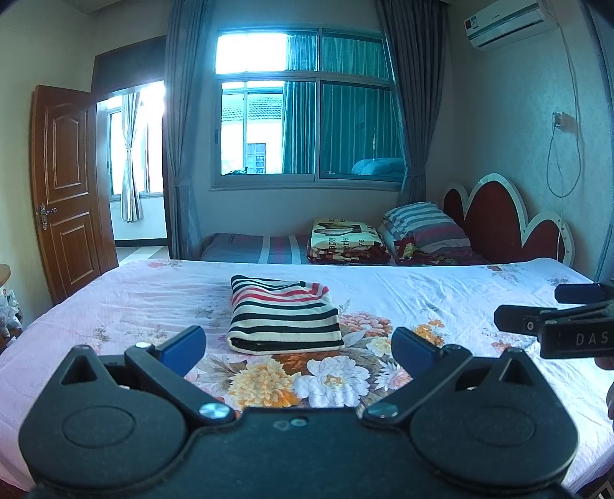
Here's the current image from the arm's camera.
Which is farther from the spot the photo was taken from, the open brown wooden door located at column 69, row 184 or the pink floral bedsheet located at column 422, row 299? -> open brown wooden door
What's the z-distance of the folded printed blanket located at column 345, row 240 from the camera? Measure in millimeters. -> 1671
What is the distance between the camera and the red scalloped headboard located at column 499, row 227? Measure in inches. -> 59.3
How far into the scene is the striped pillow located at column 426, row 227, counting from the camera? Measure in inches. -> 66.2
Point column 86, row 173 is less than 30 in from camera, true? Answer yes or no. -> No
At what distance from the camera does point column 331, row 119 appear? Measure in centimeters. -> 208.7
